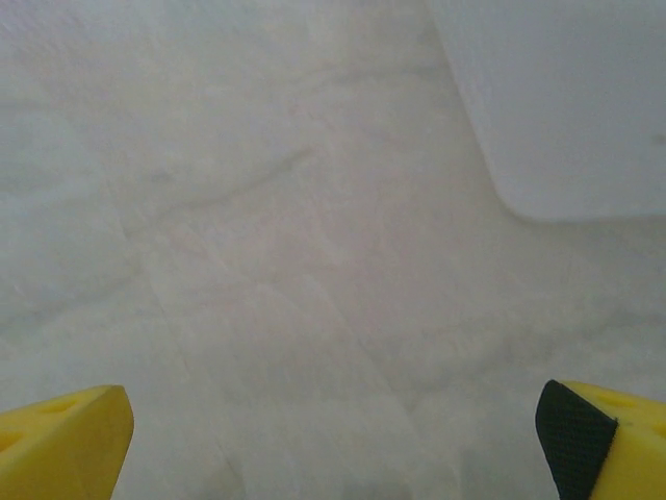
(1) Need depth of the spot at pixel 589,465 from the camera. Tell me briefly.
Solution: Close to 7.7 centimeters.
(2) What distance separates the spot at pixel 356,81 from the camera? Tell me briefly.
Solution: Depth: 22.9 centimeters.
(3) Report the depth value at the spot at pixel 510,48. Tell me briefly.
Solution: It's about 23.3 centimeters away.
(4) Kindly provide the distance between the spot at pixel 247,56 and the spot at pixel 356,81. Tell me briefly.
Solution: It's about 7.4 centimeters.
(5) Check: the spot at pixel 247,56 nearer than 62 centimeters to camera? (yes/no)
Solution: yes
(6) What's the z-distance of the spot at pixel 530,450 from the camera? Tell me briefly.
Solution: 12.2 centimeters, roughly.
